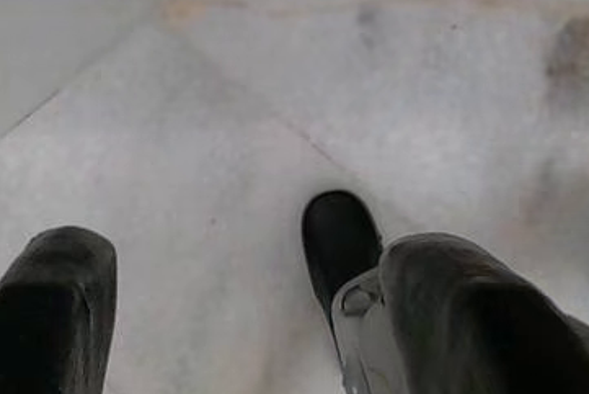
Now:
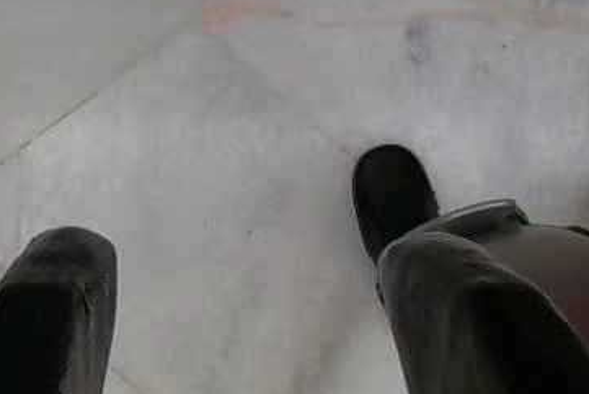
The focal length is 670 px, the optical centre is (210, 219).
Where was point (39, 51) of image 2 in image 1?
[2, 52]
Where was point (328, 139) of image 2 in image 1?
[287, 126]
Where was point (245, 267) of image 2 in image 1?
[211, 256]
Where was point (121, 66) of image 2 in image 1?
[82, 63]
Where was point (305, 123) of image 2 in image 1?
[264, 111]
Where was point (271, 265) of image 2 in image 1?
[236, 253]
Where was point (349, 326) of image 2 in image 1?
[316, 310]
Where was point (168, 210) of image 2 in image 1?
[133, 202]
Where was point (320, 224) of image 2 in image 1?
[283, 210]
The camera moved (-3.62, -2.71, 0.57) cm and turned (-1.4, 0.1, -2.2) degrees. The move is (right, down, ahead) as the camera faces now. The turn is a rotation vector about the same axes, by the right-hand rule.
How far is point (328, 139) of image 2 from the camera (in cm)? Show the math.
Same point in image 1: (287, 126)
Lens distortion: small
Corrected for the turn = (287, 126) rotated by (1.4, -0.1, 2.2) degrees = (290, 112)
Parallax in x = 290 - 328 = -38 px
Pixels from centre = 290 - 210 = 80 px
Depth = (focal length × move right - pixels from centre × move ahead) / parallax = (670 × (-3.62) - 80 × 0.57) / (-38) = (-2425.4 - 45.6) / (-38) = -2471 / (-38) = 65.0 cm
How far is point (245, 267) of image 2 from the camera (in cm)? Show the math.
Same point in image 1: (211, 256)
Lens distortion: small
Corrected for the turn = (211, 256) rotated by (1.4, -0.1, 2.2) degrees = (209, 240)
Parallax in x = 209 - 245 = -36 px
Pixels from centre = 209 - 210 = -1 px
Depth = (focal length × move right - pixels from centre × move ahead) / parallax = (670 × (-3.62) - (-1) × 0.57) / (-36) = (-2425.4 - (-0.57)) / (-36) = -2424.83 / (-36) = 67.4 cm
